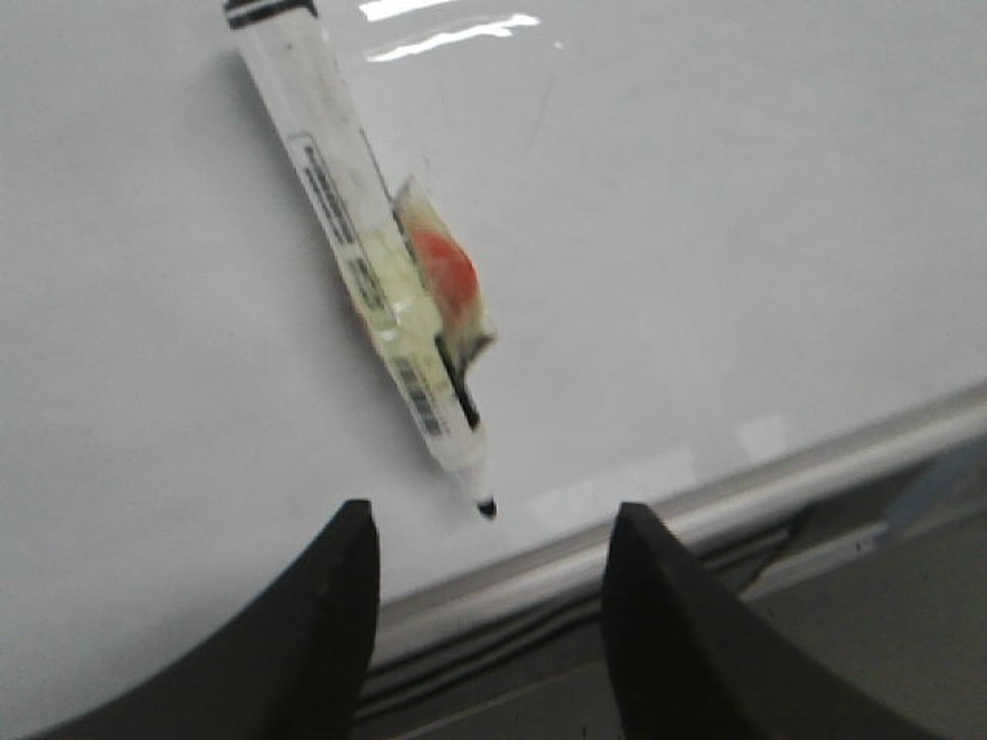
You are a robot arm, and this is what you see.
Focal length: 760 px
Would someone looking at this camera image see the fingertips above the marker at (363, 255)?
No.
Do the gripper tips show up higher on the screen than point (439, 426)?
No.
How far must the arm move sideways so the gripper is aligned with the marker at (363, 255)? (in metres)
0.025 m left, roughly.
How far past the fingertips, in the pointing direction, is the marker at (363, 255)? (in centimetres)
The marker at (363, 255) is 5.3 cm ahead.
